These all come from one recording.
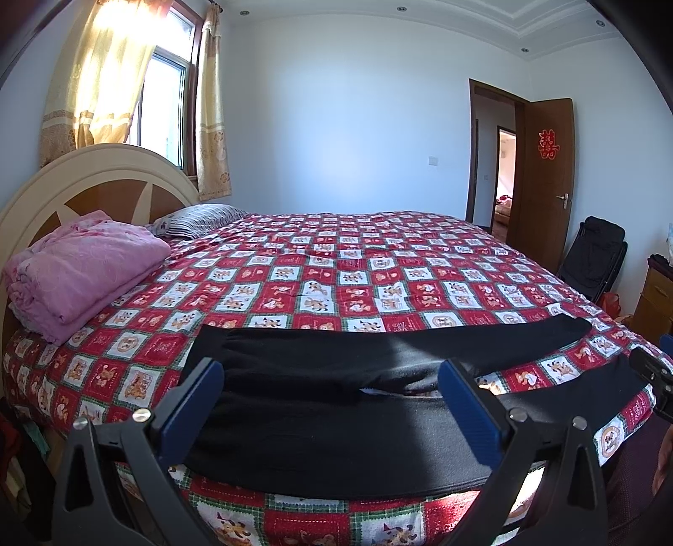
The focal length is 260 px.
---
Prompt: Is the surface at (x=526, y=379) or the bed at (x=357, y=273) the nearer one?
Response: the surface at (x=526, y=379)

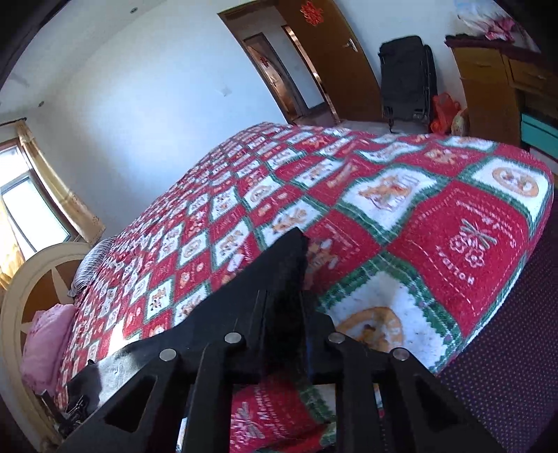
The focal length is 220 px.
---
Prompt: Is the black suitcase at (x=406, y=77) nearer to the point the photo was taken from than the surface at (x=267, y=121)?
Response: yes

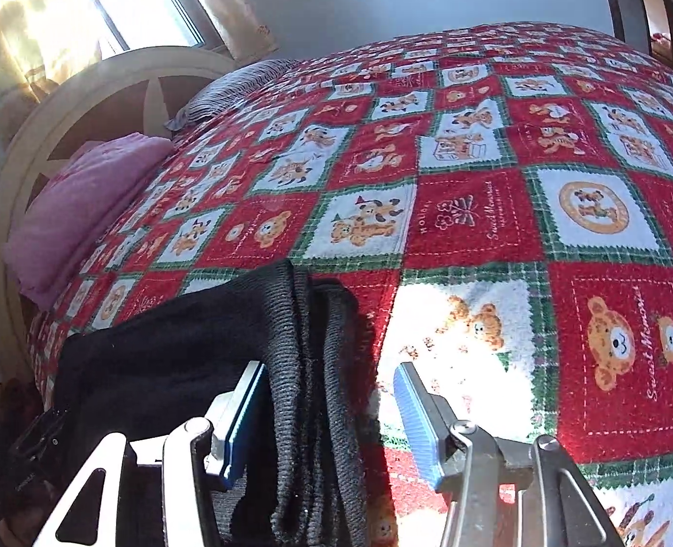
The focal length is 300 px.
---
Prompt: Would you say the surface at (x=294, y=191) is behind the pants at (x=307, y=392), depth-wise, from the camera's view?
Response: yes

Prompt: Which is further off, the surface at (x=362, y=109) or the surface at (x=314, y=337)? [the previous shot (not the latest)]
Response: the surface at (x=362, y=109)

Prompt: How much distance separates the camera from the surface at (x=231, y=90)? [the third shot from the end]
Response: 1.865 meters

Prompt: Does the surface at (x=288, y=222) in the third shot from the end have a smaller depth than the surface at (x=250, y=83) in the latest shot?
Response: no

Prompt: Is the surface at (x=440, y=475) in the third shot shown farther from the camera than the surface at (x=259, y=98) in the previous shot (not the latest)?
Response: no

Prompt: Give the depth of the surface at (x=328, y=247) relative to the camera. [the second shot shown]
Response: 0.175 meters

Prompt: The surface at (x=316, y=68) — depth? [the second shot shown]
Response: 2.138 meters

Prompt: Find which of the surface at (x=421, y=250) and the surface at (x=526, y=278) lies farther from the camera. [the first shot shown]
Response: the surface at (x=421, y=250)

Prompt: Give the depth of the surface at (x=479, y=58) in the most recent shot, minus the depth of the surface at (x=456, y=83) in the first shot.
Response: -1.384 meters

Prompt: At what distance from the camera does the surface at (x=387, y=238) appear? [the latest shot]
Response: 0.188 meters

